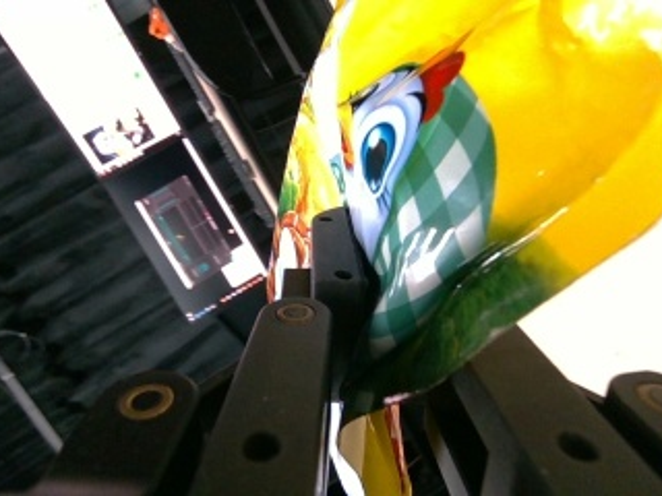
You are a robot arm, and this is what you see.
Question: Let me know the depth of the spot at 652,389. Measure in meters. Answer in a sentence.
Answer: Along the camera's viewing axis, the spot at 652,389 is 0.06 meters out.

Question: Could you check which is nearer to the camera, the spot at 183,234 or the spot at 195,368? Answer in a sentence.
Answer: Measured from the camera, the closer of the spot at 183,234 and the spot at 195,368 is the spot at 183,234.

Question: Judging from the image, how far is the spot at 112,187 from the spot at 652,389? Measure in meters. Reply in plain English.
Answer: Straight-line distance, the spot at 112,187 to the spot at 652,389: 2.15 meters.

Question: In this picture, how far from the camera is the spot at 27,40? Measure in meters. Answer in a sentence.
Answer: Along the camera's viewing axis, the spot at 27,40 is 1.87 meters out.

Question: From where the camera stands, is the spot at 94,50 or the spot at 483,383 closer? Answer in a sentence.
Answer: Measured from the camera, the closer of the spot at 94,50 and the spot at 483,383 is the spot at 483,383.

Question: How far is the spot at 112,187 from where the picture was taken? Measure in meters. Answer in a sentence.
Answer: The picture puts the spot at 112,187 at a depth of 1.94 meters.

